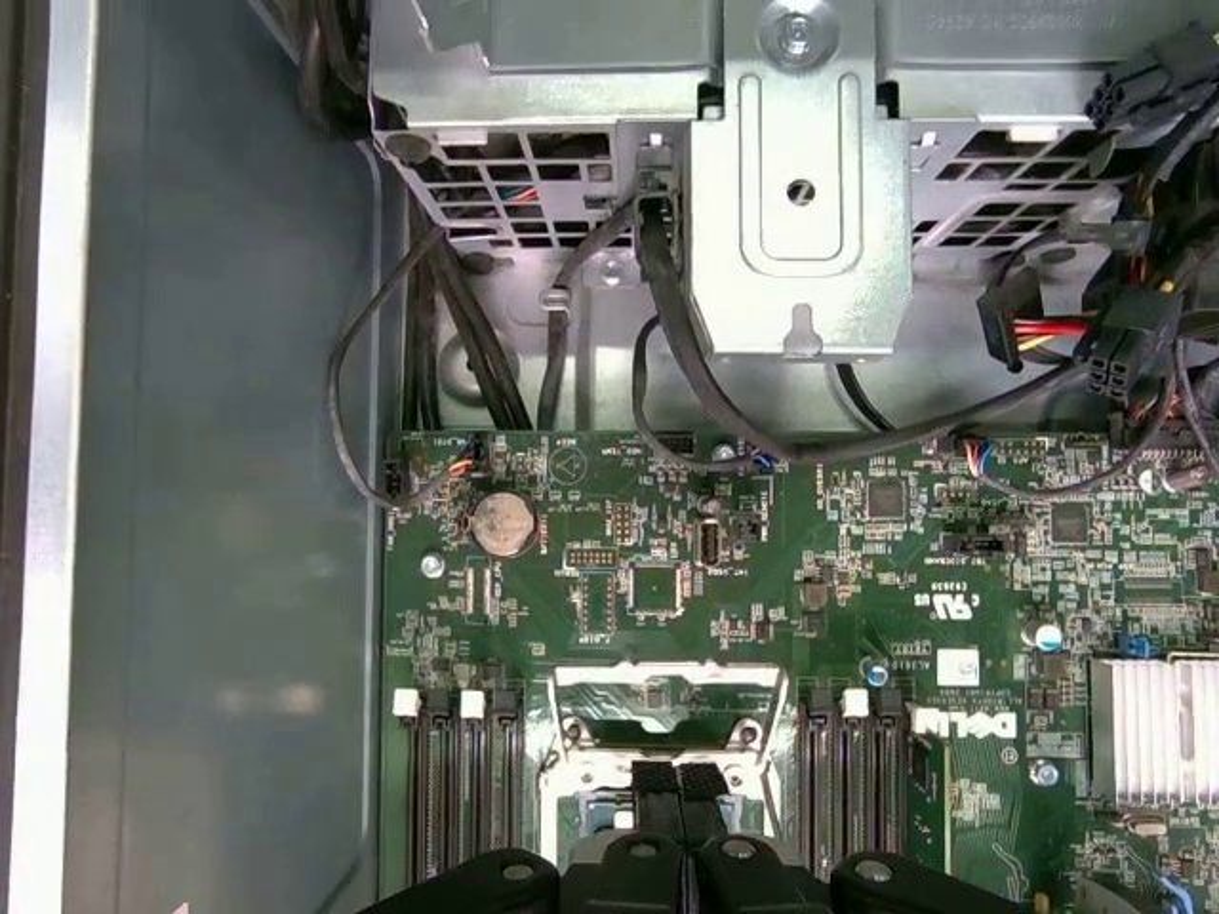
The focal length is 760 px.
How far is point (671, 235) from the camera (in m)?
0.185
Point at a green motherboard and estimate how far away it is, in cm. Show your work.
Location: (873, 636)
Edge pixels: (384, 659), (1092, 679)
Span in the image = sqrt((1092 - 384)^2 + (679 - 659)^2) = 708 px
Actual span ≈ 22.6 cm
Depth = focal length * actual span / span in the image = 760 * 22.6 / 708 = 24.3 cm
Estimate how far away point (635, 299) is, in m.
0.262
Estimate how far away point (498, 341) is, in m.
0.257
